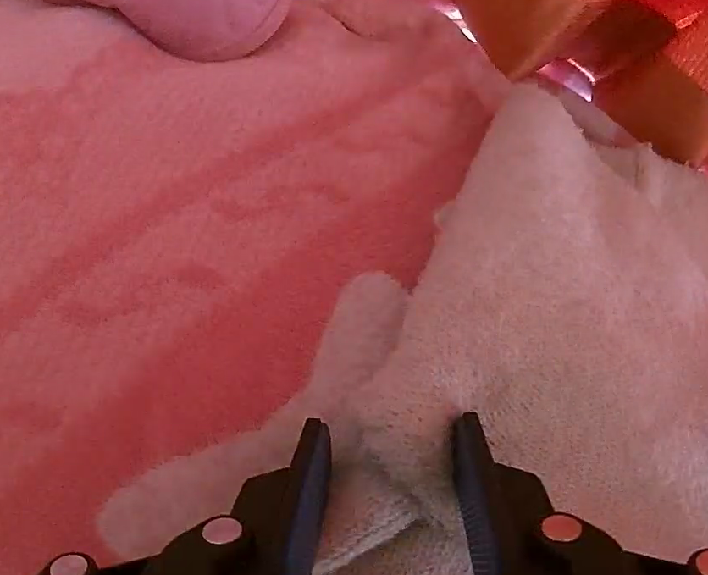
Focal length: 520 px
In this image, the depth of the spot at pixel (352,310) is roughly 152 mm.
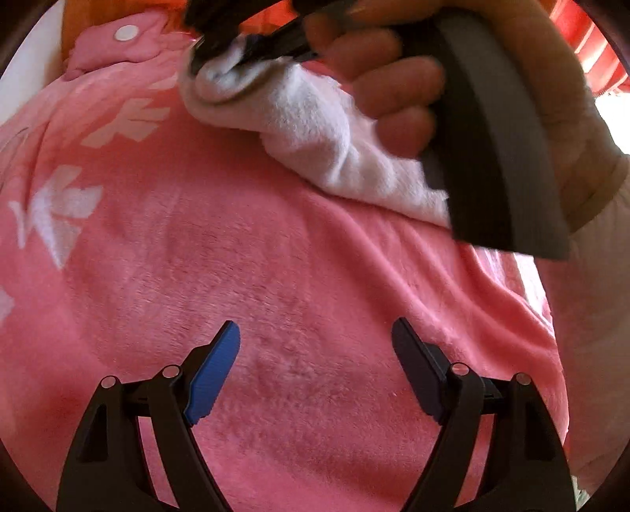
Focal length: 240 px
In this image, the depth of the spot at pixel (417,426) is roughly 142 mm.
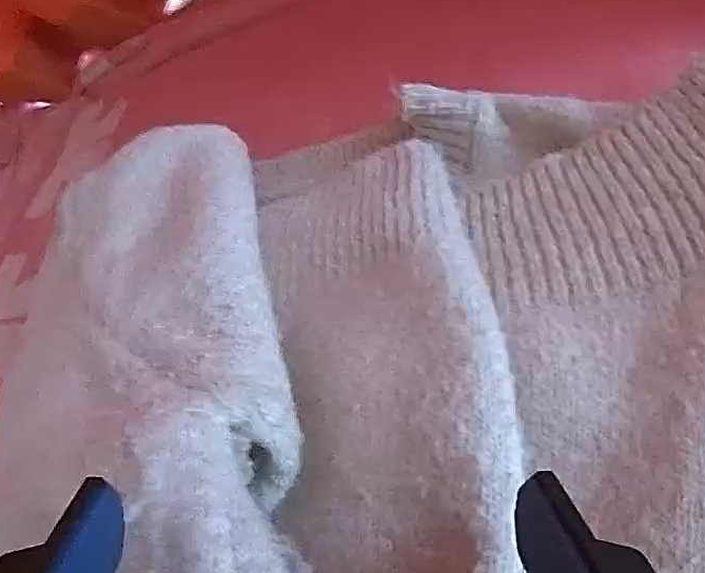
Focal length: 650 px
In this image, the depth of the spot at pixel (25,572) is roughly 78 mm.
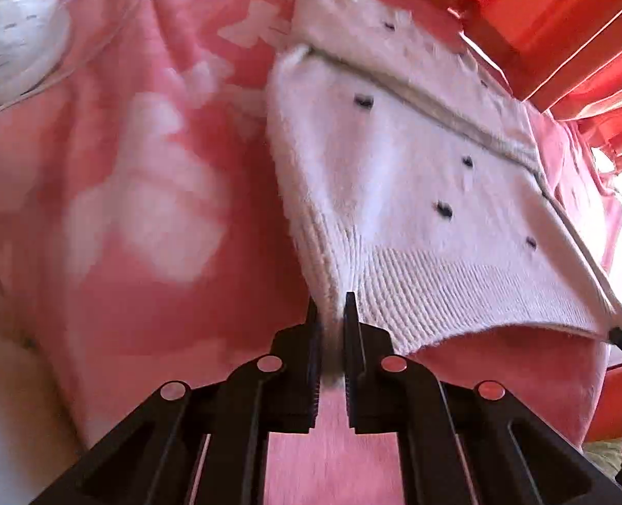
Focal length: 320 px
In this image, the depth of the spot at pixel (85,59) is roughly 181 mm.
